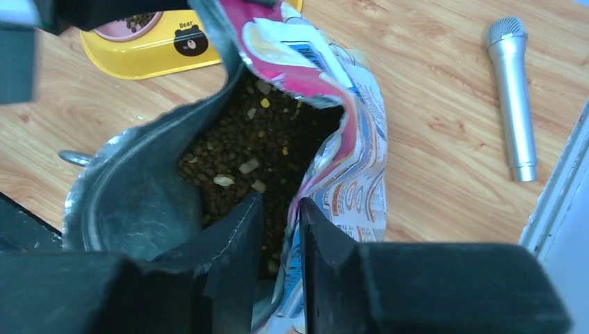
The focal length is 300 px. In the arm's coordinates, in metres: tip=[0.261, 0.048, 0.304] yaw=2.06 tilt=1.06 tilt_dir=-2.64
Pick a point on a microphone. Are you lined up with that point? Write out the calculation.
Microphone: pixel (508, 35)
Going straight down, the gripper lands at: (295, 213)
Gap right in the picture ≈ 0.299 m
Gap up in the picture ≈ 0.242 m
Picture right, in the arm's axes = (cos(yaw), sin(yaw)) = (cos(2.06), sin(2.06)) = (-0.470, 0.883)
Picture up, in the arm's axes = (-sin(yaw), cos(yaw)) = (-0.883, -0.470)
Move = gap right · picture right + gap up · picture up = 0.299 · (-0.470, 0.883) + 0.242 · (-0.883, -0.470) = (-0.354, 0.150) m
Target = tip + move = (0.261, 0.048) + (-0.354, 0.150) = (-0.093, 0.198) m
Distance to move = √((-0.354)² + 0.150²) = 0.384 m
Lined up (within 0.02 m)? 0.384 ≥ 0.02, so no
